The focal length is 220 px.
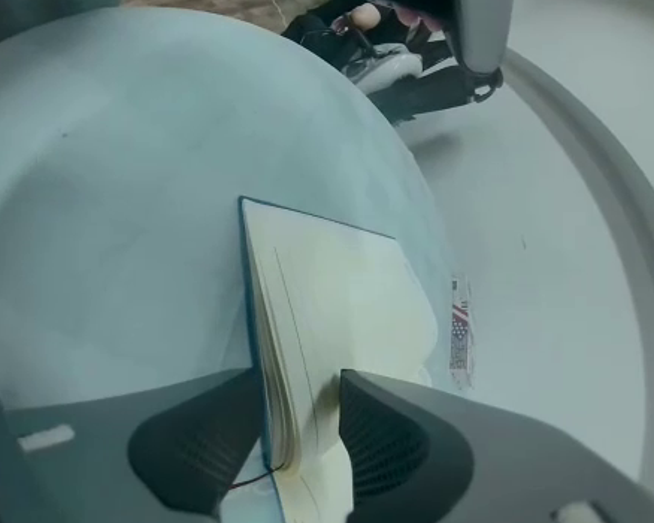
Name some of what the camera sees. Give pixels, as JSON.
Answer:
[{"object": "notebook", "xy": [338, 322]}]

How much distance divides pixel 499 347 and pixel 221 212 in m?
0.860

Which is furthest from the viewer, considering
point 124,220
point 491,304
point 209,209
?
point 491,304

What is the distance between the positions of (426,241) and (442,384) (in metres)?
0.266

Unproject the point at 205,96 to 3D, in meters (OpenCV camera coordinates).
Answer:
(-0.064, -0.091, 0.097)

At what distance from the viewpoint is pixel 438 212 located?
0.577m

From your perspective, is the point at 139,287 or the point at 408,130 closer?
the point at 139,287

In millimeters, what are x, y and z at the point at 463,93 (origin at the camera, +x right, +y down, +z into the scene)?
(647, -769, 834)

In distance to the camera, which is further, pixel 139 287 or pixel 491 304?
pixel 491 304

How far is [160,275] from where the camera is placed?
69mm

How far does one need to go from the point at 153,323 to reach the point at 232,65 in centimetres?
16.5

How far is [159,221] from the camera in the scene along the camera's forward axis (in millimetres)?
71

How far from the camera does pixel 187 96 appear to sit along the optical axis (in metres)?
0.087

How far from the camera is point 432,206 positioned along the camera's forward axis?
523 mm

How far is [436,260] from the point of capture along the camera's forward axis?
446 millimetres

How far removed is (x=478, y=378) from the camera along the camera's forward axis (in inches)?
24.17

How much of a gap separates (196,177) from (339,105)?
22.1 centimetres

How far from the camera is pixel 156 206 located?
0.071 metres
